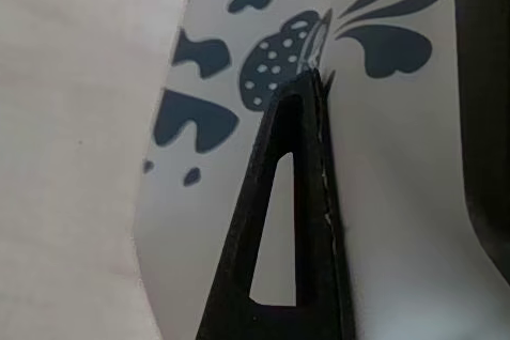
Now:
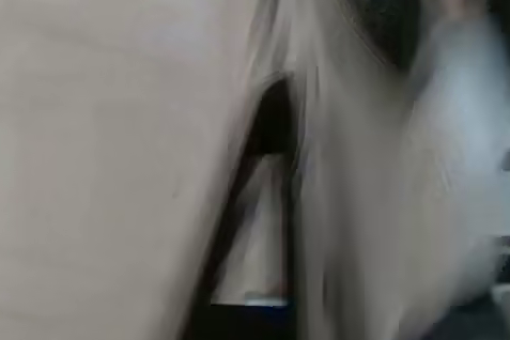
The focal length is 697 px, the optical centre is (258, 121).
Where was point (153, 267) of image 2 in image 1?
[118, 253]
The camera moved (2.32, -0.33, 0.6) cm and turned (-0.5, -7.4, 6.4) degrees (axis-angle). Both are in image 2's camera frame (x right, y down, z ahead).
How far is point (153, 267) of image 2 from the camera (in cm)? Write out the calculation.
Same point in image 1: (118, 253)
Lens distortion: small
Without the rotation = (118, 253) rotated by (0.5, 7.4, -6.4) degrees = (225, 254)
Disparity in x = 225 - 153 = 72 px
Pixels from centre = 225 - 258 = -33 px
Depth = (focal length · move right - pixels from centre · move ahead) / disparity = (697 · 2.32 - (-33) · 0.6) / 72 = (1617.04 - (-19.8)) / 72 = 1636.84 / 72 = 22.7 cm
